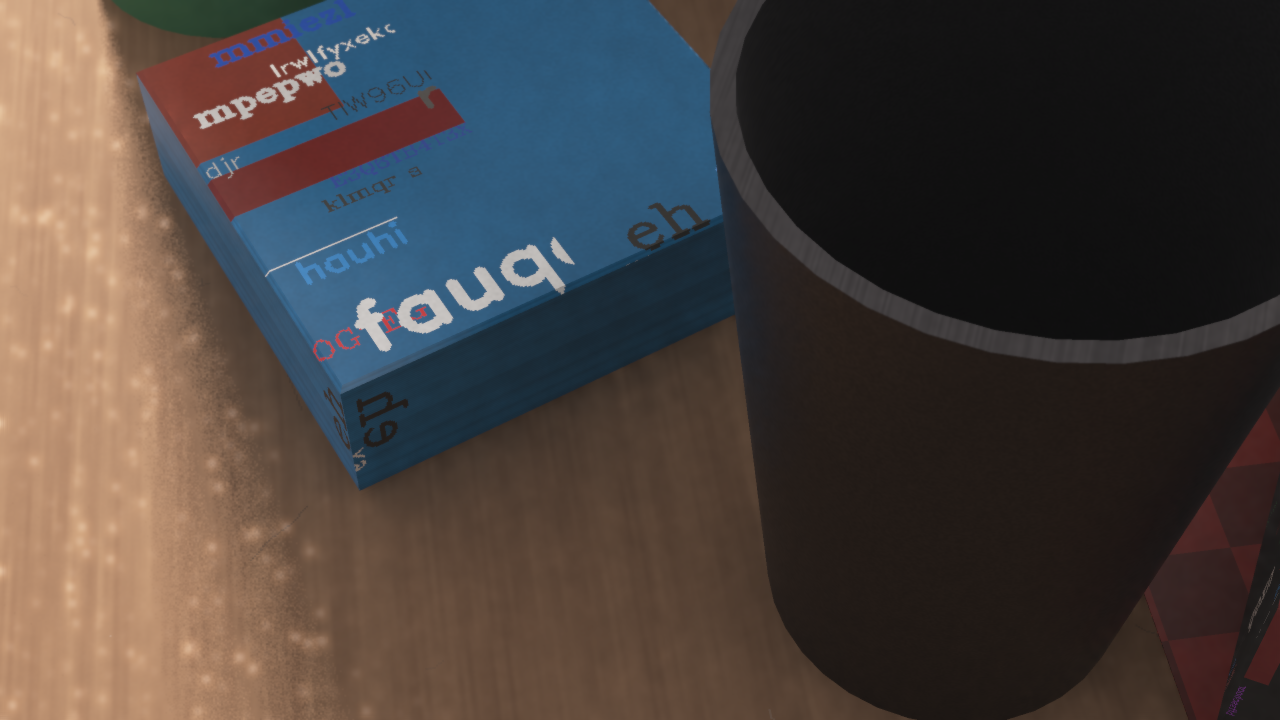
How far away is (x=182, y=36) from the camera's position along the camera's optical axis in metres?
0.37

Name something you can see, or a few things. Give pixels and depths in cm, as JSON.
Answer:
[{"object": "box", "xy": [450, 204], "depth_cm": 30.7}]

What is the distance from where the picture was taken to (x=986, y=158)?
0.885 ft

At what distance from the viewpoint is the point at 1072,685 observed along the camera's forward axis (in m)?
0.28

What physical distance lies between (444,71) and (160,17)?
75 mm

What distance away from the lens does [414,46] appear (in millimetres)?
330

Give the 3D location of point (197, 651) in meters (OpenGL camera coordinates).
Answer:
(-0.066, -0.043, -0.287)

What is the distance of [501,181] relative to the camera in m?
0.31

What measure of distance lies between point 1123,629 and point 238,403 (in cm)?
14.4

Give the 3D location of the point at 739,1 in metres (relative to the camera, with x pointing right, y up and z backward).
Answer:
(0.012, 0.043, -0.229)

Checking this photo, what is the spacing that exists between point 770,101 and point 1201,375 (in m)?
0.07

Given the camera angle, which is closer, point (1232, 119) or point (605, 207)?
point (1232, 119)

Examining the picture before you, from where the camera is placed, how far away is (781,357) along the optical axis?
0.22 metres

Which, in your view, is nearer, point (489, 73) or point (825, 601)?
point (825, 601)

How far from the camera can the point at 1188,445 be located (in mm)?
215

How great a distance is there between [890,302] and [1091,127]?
2.97 inches

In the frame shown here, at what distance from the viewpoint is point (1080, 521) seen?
225 mm

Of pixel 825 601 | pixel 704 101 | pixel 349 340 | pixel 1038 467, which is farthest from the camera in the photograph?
pixel 704 101
